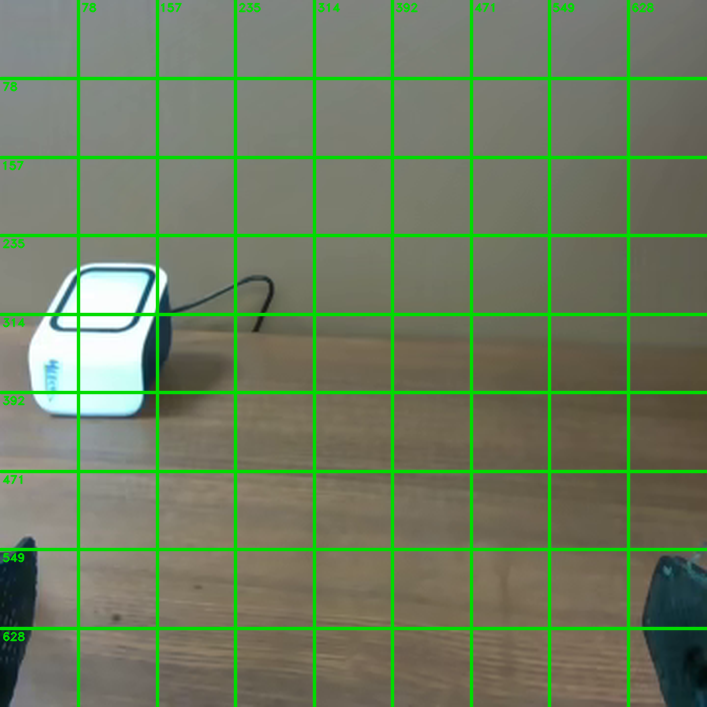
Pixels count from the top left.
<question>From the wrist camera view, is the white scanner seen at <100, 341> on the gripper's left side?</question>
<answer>Yes</answer>
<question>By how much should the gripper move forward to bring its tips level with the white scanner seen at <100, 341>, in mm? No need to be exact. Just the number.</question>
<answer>370</answer>
